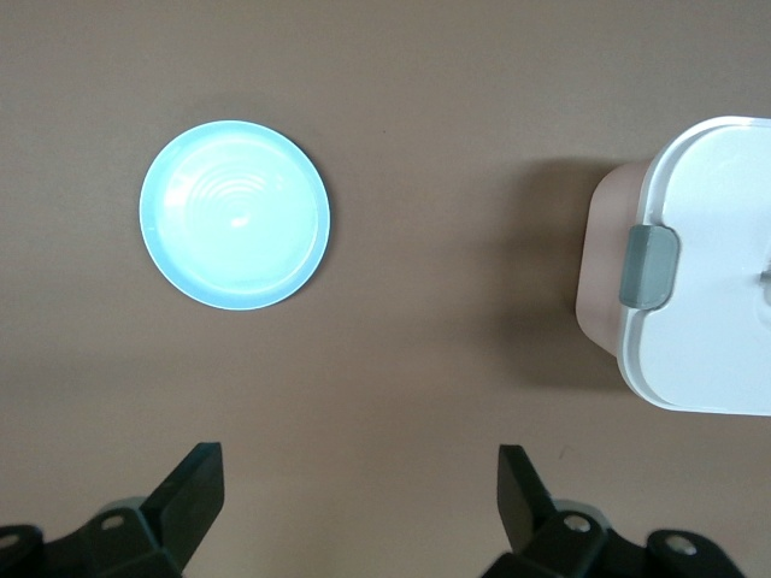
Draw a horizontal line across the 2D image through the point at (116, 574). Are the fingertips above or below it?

In the 2D image, the fingertips are above the point at (116, 574).

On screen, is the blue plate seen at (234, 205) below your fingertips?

No.

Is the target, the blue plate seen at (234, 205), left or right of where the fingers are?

Confirmed: left.

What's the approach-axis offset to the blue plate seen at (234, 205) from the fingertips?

Looks like 31.8 centimetres.

